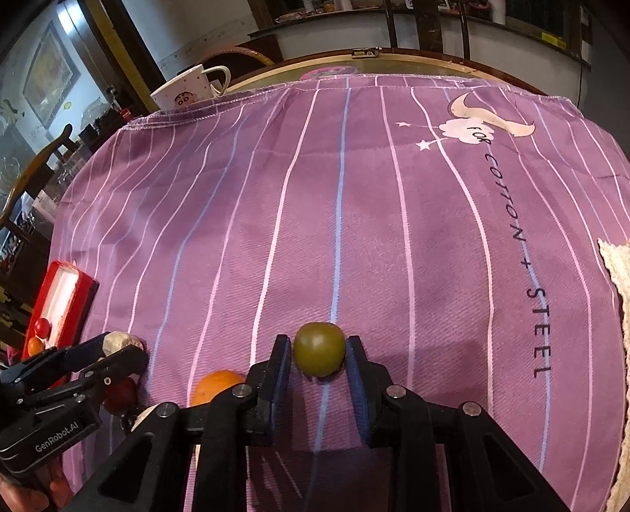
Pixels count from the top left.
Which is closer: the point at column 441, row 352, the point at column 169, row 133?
the point at column 441, row 352
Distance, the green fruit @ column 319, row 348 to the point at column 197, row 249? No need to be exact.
13 cm
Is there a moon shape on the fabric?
Yes, there is.
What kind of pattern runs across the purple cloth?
It has thin white and blue stripes.
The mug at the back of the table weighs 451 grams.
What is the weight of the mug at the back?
The mug weighs 451 grams.
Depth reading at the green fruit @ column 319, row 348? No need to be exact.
11 cm
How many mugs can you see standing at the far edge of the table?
There is one mug.
